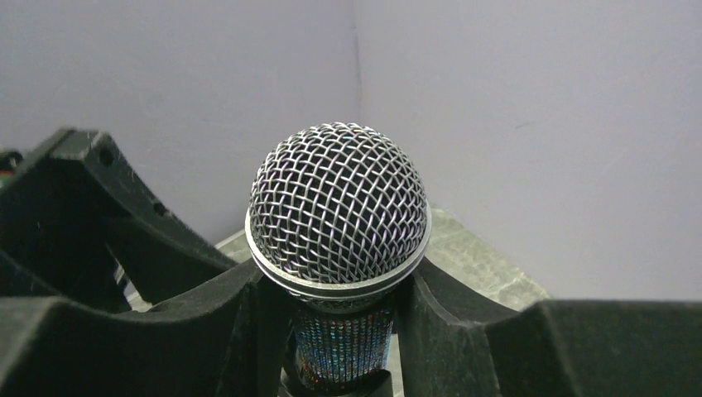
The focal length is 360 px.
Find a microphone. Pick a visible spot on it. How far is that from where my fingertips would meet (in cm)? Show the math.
Where the fingertips would meet: at (343, 242), depth ~ 14.9 cm
Microphone: at (337, 227), depth ~ 8.5 cm
Forward = object depth - fingertip depth = 8.5 - 14.9 = -6.4 cm
Right of the fingertips ~ 0.1 cm
Down from the fingertips ~ -1.2 cm
Straight-line distance = sqrt(forward**2 + right**2 + down**2) = sqrt((-6.4)**2 + 0.1**2 + (-1.2)**2) = 6.5 cm
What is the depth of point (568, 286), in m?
0.47
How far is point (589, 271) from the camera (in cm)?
43.2
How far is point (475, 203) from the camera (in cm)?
54.4
